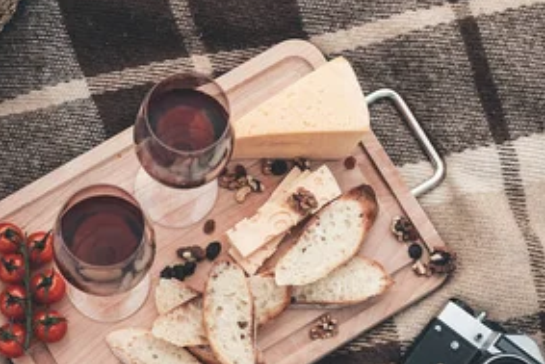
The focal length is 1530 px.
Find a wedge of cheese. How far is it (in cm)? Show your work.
Location: (307, 118)
Edge pixels: (233, 149), (363, 95)
Size in pixels = sqrt((363 - 233)**2 + (149 - 95)**2) = 141 px
Actual size ~ 12.0 cm
Distance from the camera = focal length * actual size / size in pixels = 1530 * 12.0 / 141 = 130.2 cm
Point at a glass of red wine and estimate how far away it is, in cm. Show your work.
Location: (181, 149)
Edge pixels: (172, 226), (191, 74)
Size in pixels = sqrt((191 - 172)**2 + (226 - 74)**2) = 153 px
Actual size ~ 12.6 cm
Distance from the camera = focal length * actual size / size in pixels = 1530 * 12.6 / 153 = 126.0 cm
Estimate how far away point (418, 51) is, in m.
1.39
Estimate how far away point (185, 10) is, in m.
1.39
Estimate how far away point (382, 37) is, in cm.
139.0
